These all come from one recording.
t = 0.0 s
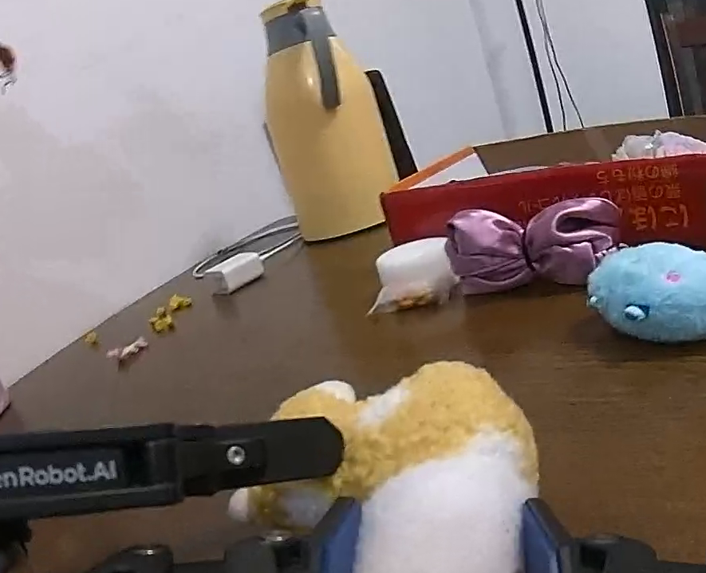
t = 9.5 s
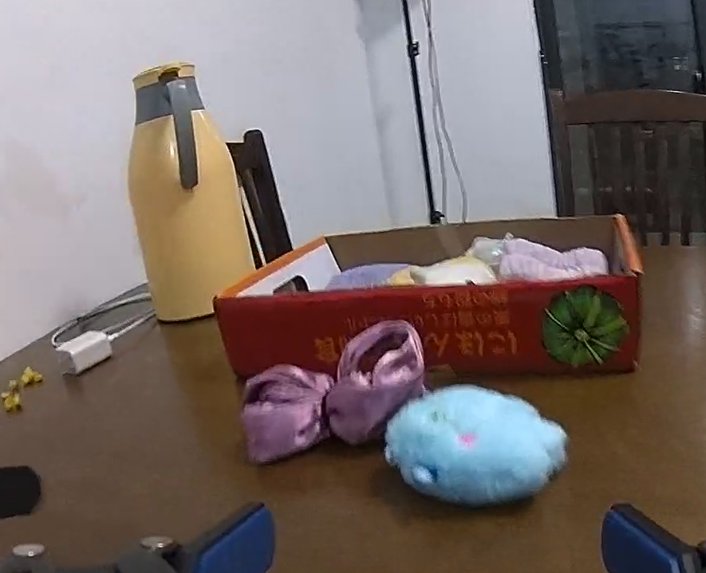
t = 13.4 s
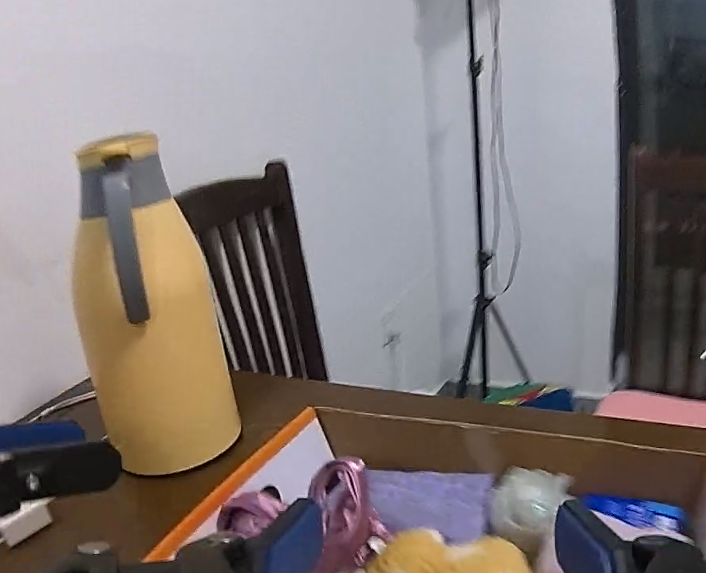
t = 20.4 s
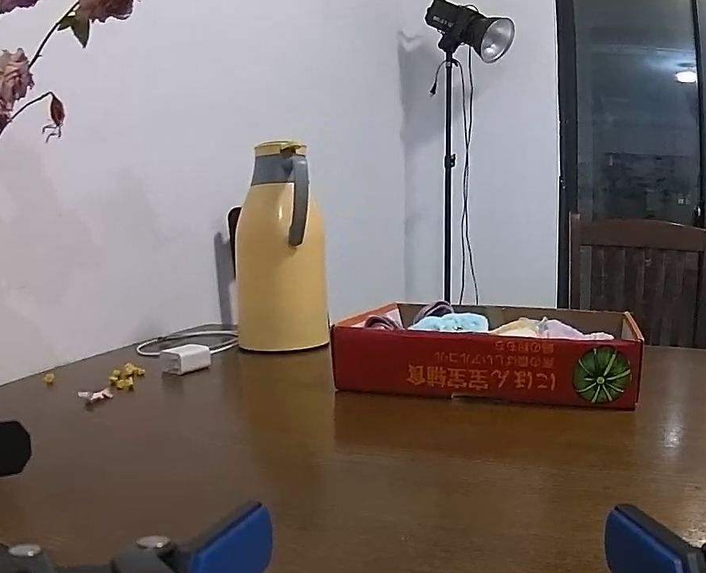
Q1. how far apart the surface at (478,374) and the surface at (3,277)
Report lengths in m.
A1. approx. 0.668 m

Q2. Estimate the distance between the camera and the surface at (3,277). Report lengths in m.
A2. approx. 0.753 m

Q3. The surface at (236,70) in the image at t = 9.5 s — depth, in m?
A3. approx. 1.350 m

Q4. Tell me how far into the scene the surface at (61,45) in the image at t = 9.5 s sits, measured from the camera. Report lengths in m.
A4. approx. 0.866 m

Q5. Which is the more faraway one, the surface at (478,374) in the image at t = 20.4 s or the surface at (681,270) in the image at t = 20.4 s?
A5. the surface at (681,270) in the image at t = 20.4 s

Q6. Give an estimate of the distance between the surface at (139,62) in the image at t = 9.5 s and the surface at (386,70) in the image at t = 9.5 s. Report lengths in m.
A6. approx. 1.173 m

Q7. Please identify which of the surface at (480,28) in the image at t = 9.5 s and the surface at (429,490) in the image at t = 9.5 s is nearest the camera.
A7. the surface at (429,490) in the image at t = 9.5 s

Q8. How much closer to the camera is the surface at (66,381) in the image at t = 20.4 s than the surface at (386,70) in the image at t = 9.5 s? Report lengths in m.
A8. 1.293 m

